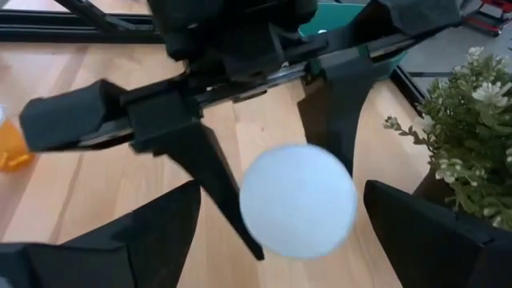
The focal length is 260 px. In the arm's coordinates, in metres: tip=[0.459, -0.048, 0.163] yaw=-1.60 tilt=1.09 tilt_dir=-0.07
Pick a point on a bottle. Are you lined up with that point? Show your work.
Bottle: pixel (17, 157)
Spot straight below the gripper: (281, 189)
Gap right in the picture ~ -0.264 m
Gap up in the picture ~ 0.118 m
Picture right, in the arm's axes = (cos(yaw), sin(yaw)) = (cos(-1.60), sin(-1.60)) = (-0.029, -1.000)
Picture up, in the arm's axes = (-sin(yaw), cos(yaw)) = (1.000, -0.029)
Move = gap right * picture right + gap up * picture up = -0.264 * (-0.029, -1.000) + 0.118 * (1.000, -0.029) = (0.126, 0.261) m
New position = tip + move = (0.459, -0.048) + (0.126, 0.261) = (0.585, 0.213) m
Length of the move = sqrt(0.126**2 + 0.261**2) = 0.290 m
Lined up (within 0.02 m)? 0.290 >= 0.02, so no
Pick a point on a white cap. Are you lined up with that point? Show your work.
White cap: pixel (298, 189)
Spot straight below the gripper: (281, 189)
Gap right in the picture ~ 0.005 m
Gap up in the picture ~ -0.004 m
Picture right, in the arm's axes = (cos(yaw), sin(yaw)) = (cos(-1.60), sin(-1.60)) = (-0.029, -1.000)
Picture up, in the arm's axes = (-sin(yaw), cos(yaw)) = (1.000, -0.029)
Move = gap right * picture right + gap up * picture up = 0.005 * (-0.029, -1.000) + (-0.004) * (1.000, -0.029) = (-0.004, -0.005) m
New position = tip + move = (0.459, -0.048) + (-0.004, -0.005) = (0.455, -0.053) m
Length of the move = sqrt((-0.004)**2 + (-0.005)**2) = 0.006 m
Lined up (within 0.02 m)? 0.006 < 0.02, so yes
